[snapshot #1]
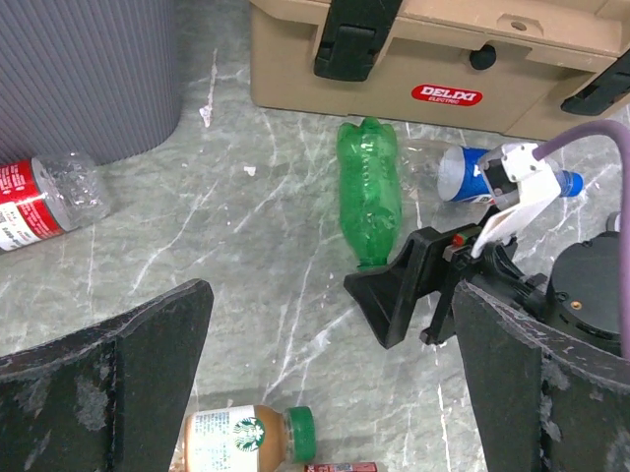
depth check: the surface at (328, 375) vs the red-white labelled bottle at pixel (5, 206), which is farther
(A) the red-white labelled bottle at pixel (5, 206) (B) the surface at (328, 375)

B

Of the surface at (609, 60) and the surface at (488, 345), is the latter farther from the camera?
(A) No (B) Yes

A

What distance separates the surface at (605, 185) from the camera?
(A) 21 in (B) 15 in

A

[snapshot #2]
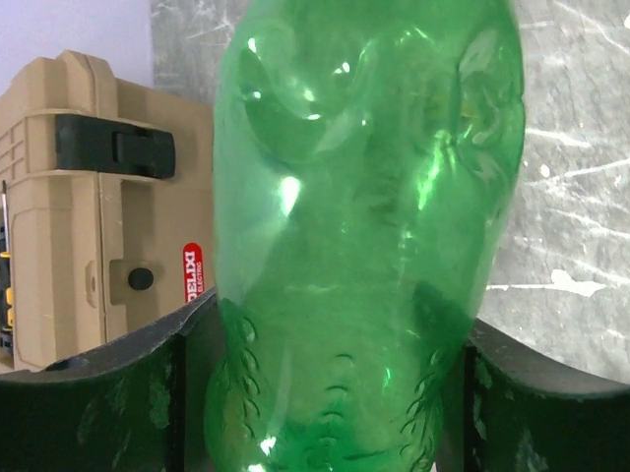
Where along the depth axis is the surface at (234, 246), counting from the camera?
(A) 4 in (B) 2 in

A

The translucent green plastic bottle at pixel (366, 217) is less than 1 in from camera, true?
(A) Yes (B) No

B

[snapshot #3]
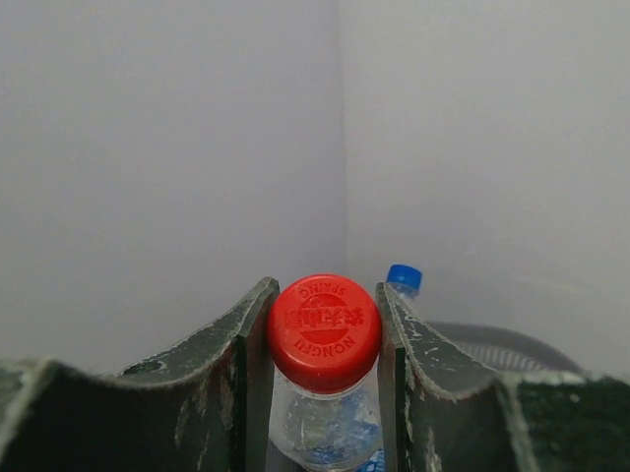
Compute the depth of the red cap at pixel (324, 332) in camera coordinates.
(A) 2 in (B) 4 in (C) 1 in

B

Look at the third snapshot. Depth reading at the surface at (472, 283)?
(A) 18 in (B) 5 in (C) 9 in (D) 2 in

A

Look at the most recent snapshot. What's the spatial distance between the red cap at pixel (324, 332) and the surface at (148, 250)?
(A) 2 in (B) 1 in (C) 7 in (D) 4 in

C

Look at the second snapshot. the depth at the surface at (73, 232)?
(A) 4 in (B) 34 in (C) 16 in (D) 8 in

C

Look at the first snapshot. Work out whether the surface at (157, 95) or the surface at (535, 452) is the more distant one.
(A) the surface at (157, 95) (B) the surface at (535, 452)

A

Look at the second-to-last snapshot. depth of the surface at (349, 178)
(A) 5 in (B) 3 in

B

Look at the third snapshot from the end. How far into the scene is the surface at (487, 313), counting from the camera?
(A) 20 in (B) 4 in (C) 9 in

B

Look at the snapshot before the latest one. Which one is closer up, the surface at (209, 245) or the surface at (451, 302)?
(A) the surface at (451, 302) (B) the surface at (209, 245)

A

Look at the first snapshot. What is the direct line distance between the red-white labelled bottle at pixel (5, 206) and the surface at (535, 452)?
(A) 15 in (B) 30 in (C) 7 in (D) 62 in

A

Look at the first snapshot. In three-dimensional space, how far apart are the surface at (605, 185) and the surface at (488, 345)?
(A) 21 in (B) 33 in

A

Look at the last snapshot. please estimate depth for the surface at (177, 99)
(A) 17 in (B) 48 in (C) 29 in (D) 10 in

D

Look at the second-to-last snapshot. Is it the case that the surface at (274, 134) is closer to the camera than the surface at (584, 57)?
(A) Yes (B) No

A

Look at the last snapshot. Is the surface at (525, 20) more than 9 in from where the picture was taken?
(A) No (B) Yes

B

